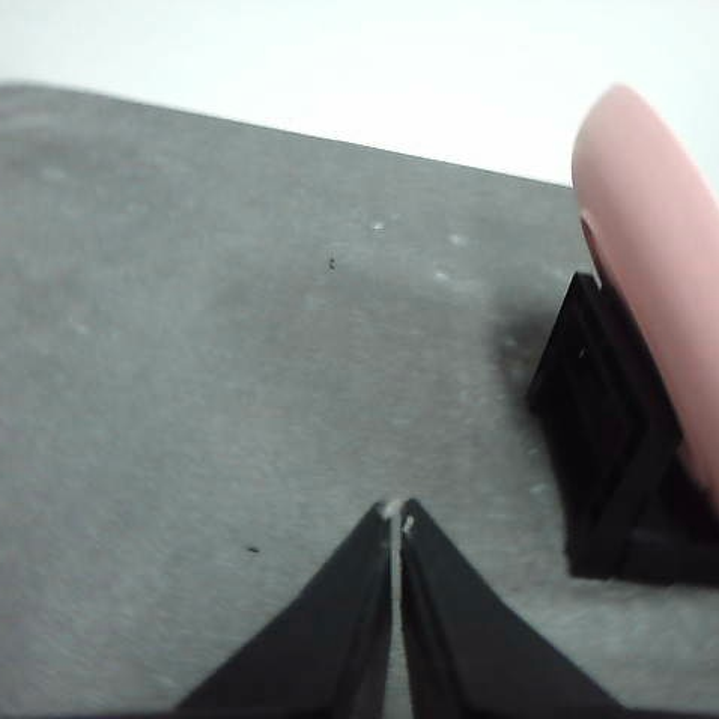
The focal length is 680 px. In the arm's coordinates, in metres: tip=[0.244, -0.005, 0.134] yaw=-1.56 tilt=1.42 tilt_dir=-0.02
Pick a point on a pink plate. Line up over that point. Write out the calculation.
Pink plate: at (661, 236)
Where the gripper would land: below the image
Gap right in the image ≈ 0.072 m
Gap up in the image ≈ 0.101 m
Image right, in the arm's axes = (cos(yaw), sin(yaw)) = (cos(-1.56), sin(-1.56)) = (0.011, -1.000)
Image up, in the arm's axes = (-sin(yaw), cos(yaw)) = (1.000, 0.011)
Move = gap right × image right + gap up × image up = 0.072 × (0.011, -1.000) + 0.101 × (1.000, 0.011) = (0.102, -0.071) m
Target = tip + move = (0.244, -0.005) + (0.102, -0.071) = (0.346, -0.076) m
Distance to move = √(0.102² + (-0.071)²) = 0.124 m
Lined up before moving (within 0.02 m)? 0.124 ≥ 0.02, so no
